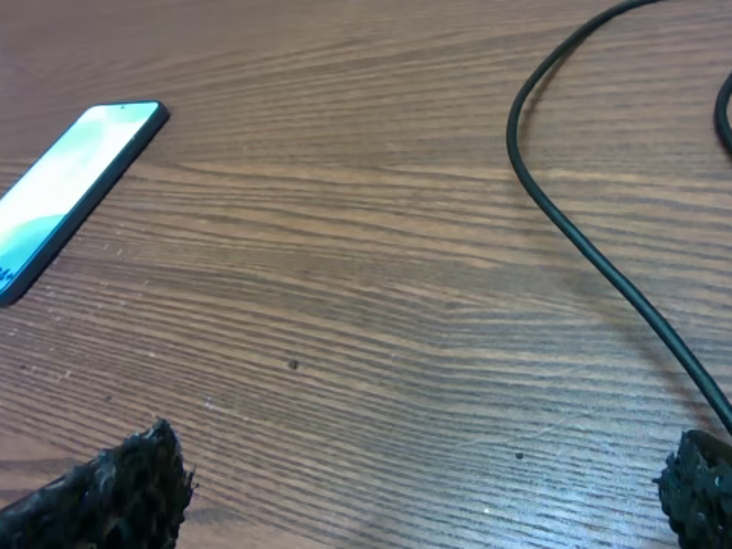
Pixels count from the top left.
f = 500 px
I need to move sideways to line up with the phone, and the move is 241 millimeters to the left.
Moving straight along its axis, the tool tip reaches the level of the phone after 189 millimeters.
